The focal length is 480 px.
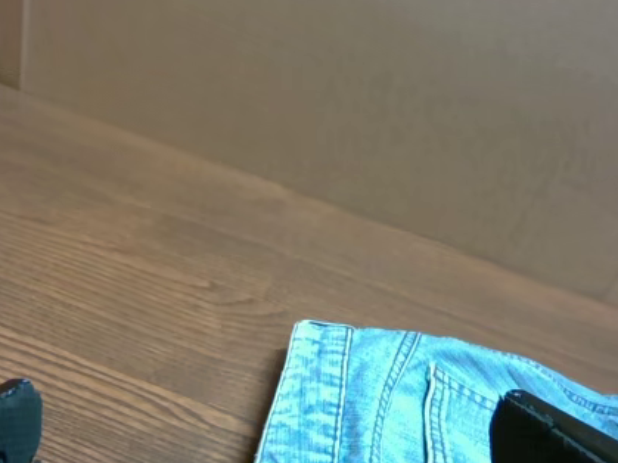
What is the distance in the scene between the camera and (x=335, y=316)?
42.1 cm

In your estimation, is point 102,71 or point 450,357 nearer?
point 450,357

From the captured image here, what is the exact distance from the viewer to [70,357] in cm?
28.5

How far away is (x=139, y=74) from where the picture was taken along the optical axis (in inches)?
22.96

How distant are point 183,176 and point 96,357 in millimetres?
298

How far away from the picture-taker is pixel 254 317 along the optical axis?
381 millimetres

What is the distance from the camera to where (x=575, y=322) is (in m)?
0.57

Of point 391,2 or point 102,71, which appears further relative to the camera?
point 102,71

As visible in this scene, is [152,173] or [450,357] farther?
[152,173]

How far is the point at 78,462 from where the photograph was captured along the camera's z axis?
0.23 m

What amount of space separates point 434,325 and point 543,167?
26.0cm

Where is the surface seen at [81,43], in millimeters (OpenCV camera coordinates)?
(-282, -233, 573)

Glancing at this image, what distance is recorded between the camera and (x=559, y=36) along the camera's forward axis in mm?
528

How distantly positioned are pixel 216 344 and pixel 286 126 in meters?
0.33

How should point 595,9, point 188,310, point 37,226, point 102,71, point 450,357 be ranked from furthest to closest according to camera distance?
point 102,71 > point 595,9 > point 37,226 > point 188,310 > point 450,357

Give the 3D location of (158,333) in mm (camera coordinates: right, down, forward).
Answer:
(-106, 72, 328)

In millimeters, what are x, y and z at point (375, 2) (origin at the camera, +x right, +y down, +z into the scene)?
(71, -248, 528)

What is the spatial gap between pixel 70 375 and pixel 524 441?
0.872 feet

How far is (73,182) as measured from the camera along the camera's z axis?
46.2 cm

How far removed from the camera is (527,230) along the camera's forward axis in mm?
622

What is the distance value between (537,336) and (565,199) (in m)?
0.19

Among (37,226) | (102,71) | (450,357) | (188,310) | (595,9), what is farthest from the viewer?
(102,71)

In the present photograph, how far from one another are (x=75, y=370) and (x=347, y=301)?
0.24m
